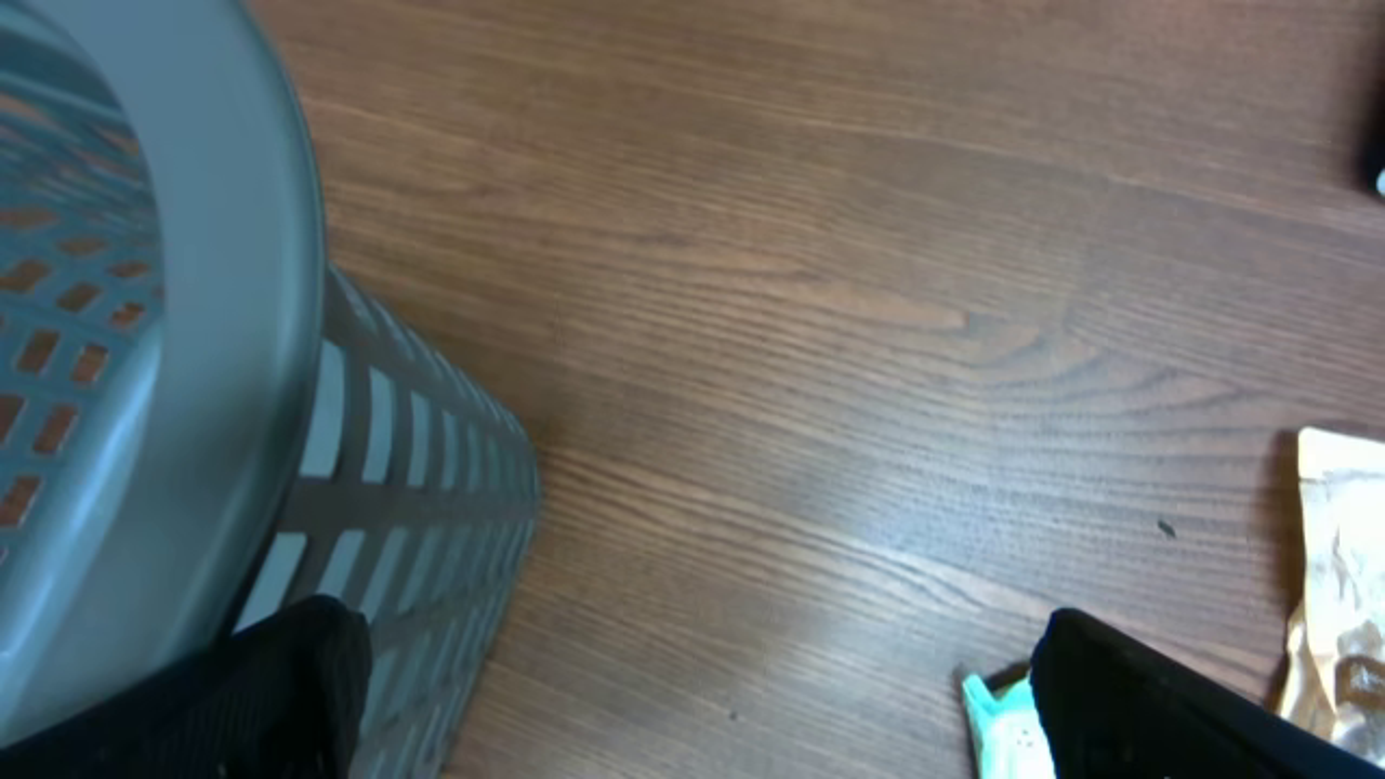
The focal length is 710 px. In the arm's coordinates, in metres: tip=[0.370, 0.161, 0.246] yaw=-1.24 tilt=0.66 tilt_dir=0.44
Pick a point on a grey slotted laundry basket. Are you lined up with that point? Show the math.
Grey slotted laundry basket: pixel (262, 457)
Going straight down, the gripper lands at: (738, 563)
Error right in the picture ≈ -0.049 m
Error up in the picture ≈ 0.022 m
Picture right, in the arm's axes = (cos(yaw), sin(yaw)) = (cos(-1.24), sin(-1.24)) = (0.325, -0.946)
Picture up, in the arm's axes = (-sin(yaw), cos(yaw)) = (0.946, 0.325)
Move = error right × picture right + error up × picture up = -0.049 × (0.325, -0.946) + 0.022 × (0.946, 0.325) = (0.005, 0.054) m
Target = tip + move = (0.370, 0.161) + (0.005, 0.054) = (0.375, 0.215) m
Length of the move = √(0.005² + 0.054²) = 0.054 m
Lined up (within 0.02 m)? 0.054 ≥ 0.02, so no
